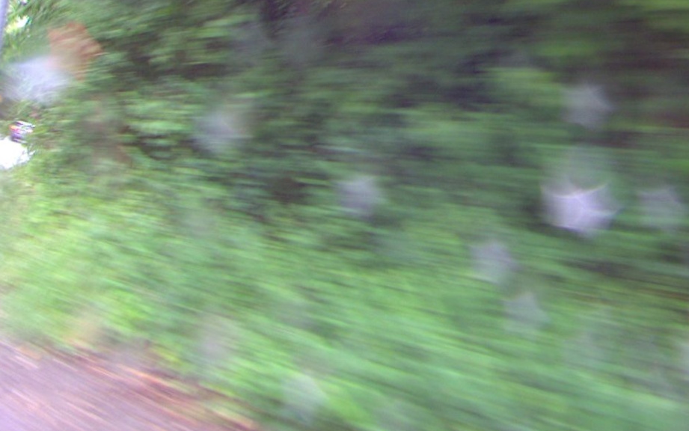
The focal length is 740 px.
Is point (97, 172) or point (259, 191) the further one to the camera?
point (97, 172)

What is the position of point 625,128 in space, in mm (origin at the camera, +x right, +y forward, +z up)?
(1487, 3798, 440)

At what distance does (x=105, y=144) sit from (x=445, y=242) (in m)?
4.09

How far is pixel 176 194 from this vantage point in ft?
19.1

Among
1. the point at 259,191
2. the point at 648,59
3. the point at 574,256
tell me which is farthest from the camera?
the point at 259,191

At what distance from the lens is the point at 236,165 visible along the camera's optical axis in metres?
5.32

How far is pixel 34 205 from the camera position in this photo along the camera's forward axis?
22.8 ft

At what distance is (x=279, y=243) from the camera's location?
538cm

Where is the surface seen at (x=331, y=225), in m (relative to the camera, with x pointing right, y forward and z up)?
(-0.07, 4.42, -0.05)

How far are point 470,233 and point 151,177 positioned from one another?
11.2ft

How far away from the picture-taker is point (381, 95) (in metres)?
4.58

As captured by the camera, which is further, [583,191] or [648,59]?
[648,59]

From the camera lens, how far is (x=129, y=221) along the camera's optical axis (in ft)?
18.9

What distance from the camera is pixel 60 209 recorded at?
6718 millimetres

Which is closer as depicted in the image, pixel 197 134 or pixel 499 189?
pixel 499 189

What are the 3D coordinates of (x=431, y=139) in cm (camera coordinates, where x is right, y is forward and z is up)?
(48, 399, 40)

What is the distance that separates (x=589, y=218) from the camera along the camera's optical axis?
346cm

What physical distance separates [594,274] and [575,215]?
30cm

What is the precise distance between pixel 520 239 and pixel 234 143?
7.94 feet

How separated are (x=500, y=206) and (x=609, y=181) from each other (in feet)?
2.36

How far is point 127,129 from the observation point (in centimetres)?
667

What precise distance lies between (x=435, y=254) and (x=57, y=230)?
12.1 feet

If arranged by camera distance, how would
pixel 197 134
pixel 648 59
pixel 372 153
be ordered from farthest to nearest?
pixel 197 134, pixel 372 153, pixel 648 59
